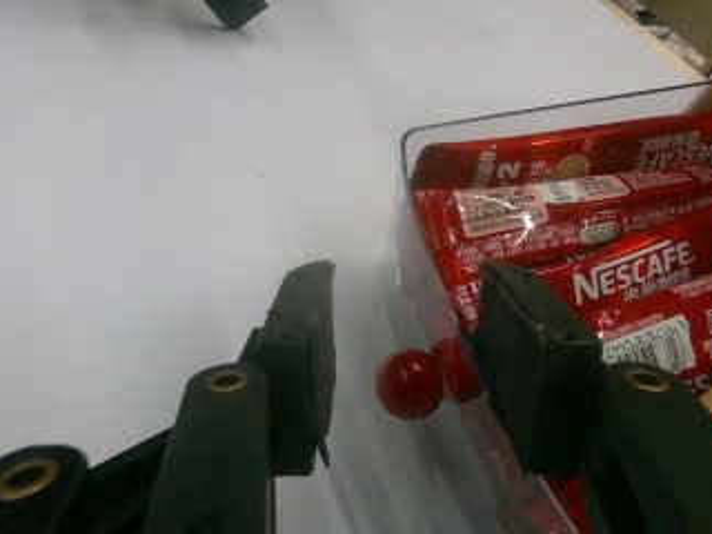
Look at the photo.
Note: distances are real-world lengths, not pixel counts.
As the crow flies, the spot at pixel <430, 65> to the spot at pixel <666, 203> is 6.8 inches.
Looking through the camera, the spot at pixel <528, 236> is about 4.0 inches away.
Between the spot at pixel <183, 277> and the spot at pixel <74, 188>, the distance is 2.0 inches.
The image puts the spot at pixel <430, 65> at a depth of 10.5 inches.
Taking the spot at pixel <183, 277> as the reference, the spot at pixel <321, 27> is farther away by 4.5 inches.
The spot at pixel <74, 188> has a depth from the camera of 6.3 inches.
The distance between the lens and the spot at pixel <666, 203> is 5.1 inches.
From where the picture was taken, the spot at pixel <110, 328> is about 5.3 inches away.
